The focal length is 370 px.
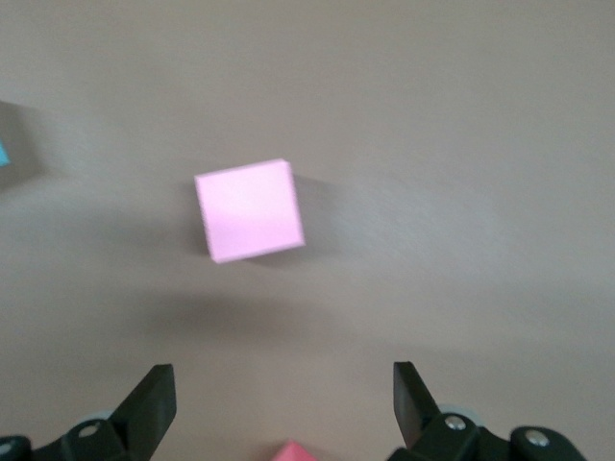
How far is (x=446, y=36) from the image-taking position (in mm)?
319

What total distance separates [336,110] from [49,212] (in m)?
0.25

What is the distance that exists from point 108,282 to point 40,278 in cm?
5.4

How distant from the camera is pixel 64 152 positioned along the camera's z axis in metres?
0.30

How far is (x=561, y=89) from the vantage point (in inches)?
12.80

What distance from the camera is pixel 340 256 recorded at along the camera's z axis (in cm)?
31.4

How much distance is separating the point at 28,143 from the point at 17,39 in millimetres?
84

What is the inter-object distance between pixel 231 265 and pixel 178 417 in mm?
133

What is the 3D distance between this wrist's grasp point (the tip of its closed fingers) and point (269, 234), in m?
0.10

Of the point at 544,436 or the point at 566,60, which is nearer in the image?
the point at 544,436

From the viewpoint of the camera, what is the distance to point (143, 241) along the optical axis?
304 millimetres

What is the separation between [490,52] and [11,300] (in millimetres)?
453

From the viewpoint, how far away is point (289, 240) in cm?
25.1

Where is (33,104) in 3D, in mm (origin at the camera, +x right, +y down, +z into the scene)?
(-224, -104, 298)

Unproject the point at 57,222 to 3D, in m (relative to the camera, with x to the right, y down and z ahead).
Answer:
(-0.206, -0.008, 0.300)

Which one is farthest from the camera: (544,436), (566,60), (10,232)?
(566,60)

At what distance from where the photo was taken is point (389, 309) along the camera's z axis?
12.46 inches

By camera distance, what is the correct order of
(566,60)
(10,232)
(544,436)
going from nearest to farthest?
(544,436), (10,232), (566,60)

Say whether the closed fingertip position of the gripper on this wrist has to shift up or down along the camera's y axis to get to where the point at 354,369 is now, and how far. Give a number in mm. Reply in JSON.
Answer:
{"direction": "down", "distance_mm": 57}

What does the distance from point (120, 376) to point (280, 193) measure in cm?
20.5

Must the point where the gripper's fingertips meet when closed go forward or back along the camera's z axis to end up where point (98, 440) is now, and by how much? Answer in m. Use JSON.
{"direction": "back", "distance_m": 0.065}

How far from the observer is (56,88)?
30.0 cm

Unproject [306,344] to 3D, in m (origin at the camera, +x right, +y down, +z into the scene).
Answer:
(-0.003, 0.094, 0.313)

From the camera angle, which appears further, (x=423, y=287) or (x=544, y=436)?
(x=423, y=287)

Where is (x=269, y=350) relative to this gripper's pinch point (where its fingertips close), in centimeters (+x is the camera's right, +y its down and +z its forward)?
(-2.3, 3.9, 14.7)

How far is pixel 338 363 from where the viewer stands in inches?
12.36
